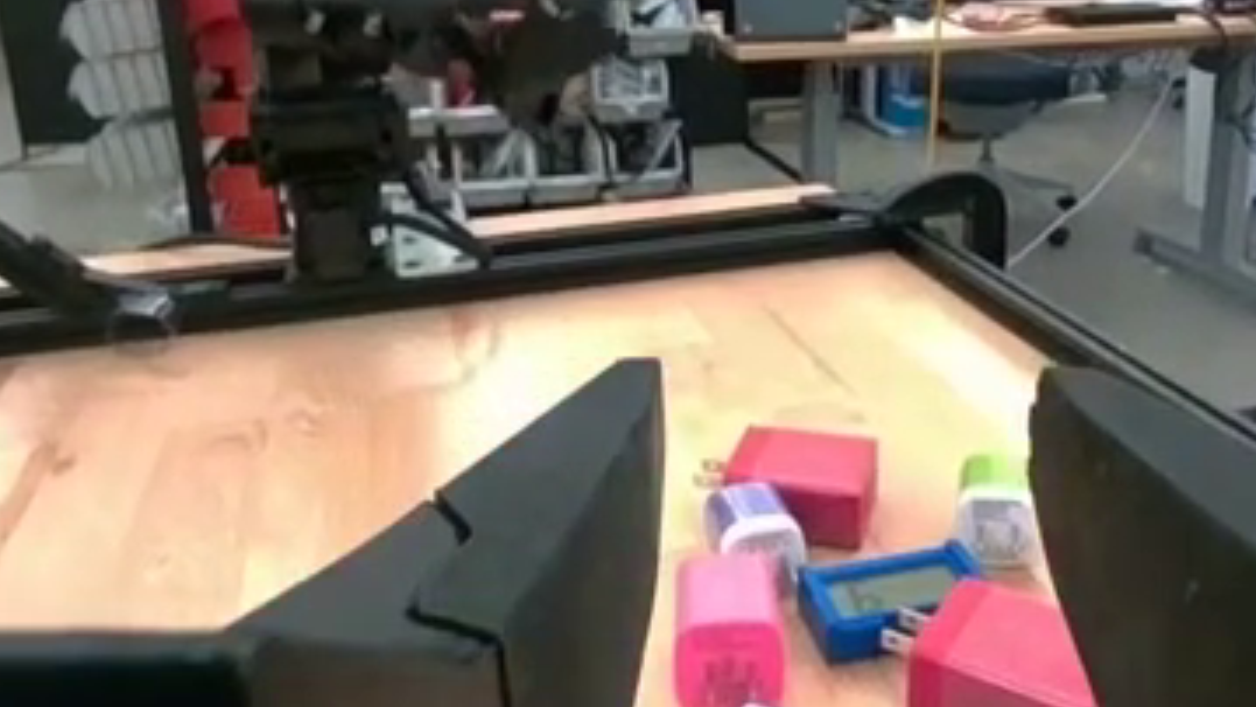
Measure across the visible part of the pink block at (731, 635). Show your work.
Actual size ≈ 3.3 cm
Edge pixels: (676, 635), (785, 635)
Size in the image = 785 - 676 = 109 px
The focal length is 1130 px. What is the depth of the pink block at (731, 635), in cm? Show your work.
Distance = focal length × actual size / size in the image = 1130 × 3.3 / 109 = 34.2 cm
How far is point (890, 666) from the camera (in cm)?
37.0
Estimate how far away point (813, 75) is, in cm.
259.4
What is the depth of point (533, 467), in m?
0.08
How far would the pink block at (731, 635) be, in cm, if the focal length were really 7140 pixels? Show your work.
Distance = focal length × actual size / size in the image = 7140 × 3.3 / 109 = 216.2 cm
